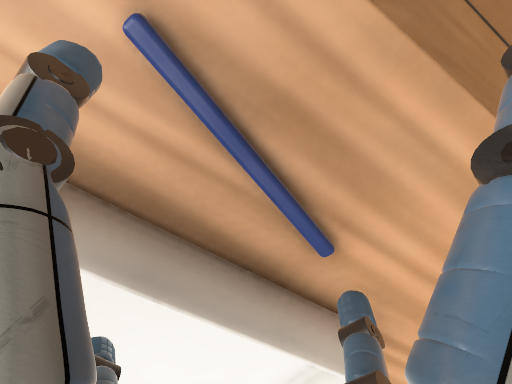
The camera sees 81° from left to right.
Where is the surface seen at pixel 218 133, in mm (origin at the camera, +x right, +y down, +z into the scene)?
(-20, -31, 157)

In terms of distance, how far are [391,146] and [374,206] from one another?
42 millimetres

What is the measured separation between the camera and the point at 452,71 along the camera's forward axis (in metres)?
0.848

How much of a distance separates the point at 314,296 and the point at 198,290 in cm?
10.6

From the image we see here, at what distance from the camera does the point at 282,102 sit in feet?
0.521

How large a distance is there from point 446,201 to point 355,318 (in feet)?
0.335

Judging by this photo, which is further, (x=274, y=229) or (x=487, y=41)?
(x=487, y=41)

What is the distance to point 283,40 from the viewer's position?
14.3 centimetres

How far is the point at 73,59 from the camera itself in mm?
89

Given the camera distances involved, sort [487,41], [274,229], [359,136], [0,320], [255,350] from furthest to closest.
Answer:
1. [487,41]
2. [255,350]
3. [274,229]
4. [359,136]
5. [0,320]

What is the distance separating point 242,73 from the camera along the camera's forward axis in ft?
0.495

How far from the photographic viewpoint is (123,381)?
0.303 meters

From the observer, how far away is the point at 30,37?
5.59 inches

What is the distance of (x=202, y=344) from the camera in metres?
0.269

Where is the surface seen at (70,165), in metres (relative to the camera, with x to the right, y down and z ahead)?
(-0.040, -0.006, 0.064)

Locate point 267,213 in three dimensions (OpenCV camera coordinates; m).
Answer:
(0.008, 0.014, 0.198)

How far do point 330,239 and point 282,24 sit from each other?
138 millimetres

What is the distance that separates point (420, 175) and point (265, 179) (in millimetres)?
96

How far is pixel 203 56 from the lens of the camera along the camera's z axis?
0.481ft

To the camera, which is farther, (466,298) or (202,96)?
(202,96)

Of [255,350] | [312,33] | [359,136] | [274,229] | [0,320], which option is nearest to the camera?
[0,320]

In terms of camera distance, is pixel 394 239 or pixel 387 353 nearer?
pixel 394 239
